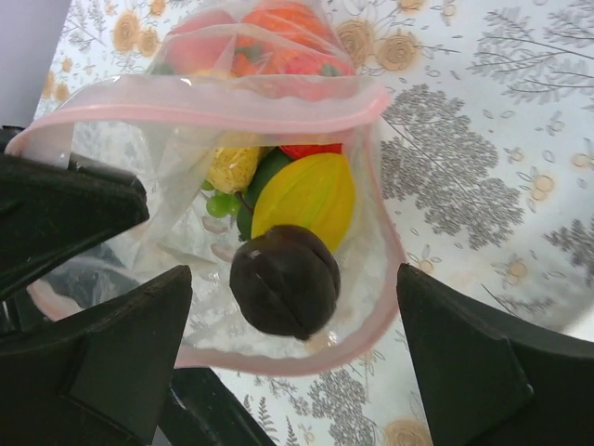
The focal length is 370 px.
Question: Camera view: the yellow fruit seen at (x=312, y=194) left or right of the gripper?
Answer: right

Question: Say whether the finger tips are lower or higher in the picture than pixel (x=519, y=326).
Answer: higher

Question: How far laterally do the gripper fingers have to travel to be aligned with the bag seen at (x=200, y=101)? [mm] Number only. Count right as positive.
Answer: -26

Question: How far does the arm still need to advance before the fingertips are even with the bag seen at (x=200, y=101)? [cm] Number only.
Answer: 1

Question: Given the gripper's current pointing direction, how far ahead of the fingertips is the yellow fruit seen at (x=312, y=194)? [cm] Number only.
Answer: 8

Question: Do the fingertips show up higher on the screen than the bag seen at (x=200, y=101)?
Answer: no

